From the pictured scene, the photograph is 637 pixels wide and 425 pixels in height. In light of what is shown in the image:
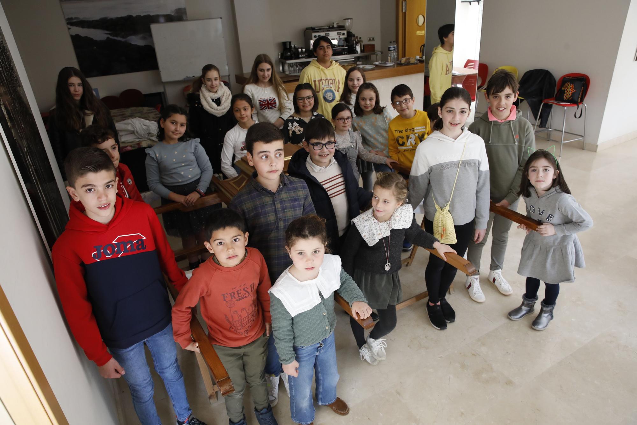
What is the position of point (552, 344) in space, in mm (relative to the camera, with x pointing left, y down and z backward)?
(-1304, 734, -2309)

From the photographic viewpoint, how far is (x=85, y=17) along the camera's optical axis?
6203mm

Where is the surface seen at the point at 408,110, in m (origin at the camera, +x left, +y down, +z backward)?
(-0.59, -0.67, -2.74)

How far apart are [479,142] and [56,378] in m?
2.03

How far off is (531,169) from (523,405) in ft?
3.78

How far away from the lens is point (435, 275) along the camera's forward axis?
95.0 inches

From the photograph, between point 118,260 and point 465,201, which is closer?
point 118,260

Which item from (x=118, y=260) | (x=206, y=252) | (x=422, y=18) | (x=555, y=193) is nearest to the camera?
(x=118, y=260)

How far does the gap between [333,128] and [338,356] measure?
1256 mm

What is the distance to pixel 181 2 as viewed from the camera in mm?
6512

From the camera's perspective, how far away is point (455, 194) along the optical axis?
218 centimetres

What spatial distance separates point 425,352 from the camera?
2.32m

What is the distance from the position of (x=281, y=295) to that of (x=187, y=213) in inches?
55.6

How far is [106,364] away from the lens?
1.54 m

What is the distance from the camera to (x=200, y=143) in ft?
12.1

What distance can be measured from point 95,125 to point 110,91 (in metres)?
5.30

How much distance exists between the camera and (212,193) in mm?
2281

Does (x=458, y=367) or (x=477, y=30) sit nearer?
(x=458, y=367)

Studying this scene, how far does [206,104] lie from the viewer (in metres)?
3.46

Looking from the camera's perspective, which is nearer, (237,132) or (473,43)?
(237,132)

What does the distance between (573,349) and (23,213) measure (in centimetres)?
262

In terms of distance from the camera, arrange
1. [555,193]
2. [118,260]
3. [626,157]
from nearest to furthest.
[118,260] → [555,193] → [626,157]

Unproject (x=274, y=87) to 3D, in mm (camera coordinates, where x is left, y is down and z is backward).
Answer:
(375, -1071, -3547)
